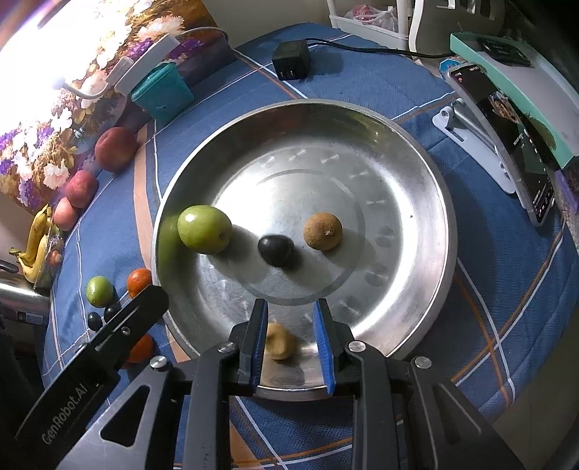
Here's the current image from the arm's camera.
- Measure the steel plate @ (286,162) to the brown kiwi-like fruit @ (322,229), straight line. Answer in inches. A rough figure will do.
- 3 inches
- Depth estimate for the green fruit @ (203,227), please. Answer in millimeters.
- 152 millimeters
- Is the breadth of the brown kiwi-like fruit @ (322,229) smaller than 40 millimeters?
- yes
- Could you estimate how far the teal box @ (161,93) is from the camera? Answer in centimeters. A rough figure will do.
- 23 centimeters
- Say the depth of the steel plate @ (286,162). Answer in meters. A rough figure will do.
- 0.19 meters
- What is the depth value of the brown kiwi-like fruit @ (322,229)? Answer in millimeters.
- 141 millimeters
